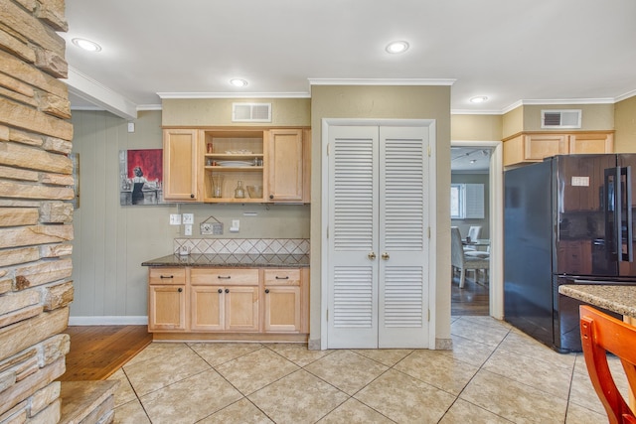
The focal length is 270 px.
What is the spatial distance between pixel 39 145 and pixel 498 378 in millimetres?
3130

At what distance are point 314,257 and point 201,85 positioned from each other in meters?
2.03

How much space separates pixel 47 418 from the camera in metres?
1.04

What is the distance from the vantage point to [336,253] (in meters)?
2.52

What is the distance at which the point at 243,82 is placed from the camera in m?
2.60

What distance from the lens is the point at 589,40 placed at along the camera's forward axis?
1911mm

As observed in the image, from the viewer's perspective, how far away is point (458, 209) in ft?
23.9

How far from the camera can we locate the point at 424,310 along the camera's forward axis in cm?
251

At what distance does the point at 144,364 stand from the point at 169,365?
0.22 meters

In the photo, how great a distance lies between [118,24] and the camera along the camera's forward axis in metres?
1.79

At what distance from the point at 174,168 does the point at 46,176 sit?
71.8 inches

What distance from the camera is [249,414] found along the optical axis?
5.60 feet

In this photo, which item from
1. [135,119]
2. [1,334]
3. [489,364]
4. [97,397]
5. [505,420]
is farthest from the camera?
[135,119]

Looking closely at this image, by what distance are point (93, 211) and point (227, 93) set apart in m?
2.08

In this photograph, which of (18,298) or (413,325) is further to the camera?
(413,325)

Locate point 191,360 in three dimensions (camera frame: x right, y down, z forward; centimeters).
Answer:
(-111, 130, 234)

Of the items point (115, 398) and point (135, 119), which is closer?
point (115, 398)

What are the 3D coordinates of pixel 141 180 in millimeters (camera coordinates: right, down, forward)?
(-2053, -370, 3111)

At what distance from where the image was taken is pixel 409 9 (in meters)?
1.63

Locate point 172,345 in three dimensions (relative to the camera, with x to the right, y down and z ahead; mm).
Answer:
(-1426, 1305, 2619)

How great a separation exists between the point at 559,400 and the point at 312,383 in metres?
1.72

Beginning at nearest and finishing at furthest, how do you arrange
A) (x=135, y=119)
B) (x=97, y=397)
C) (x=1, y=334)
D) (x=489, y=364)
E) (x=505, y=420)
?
(x=1, y=334) < (x=97, y=397) < (x=505, y=420) < (x=489, y=364) < (x=135, y=119)
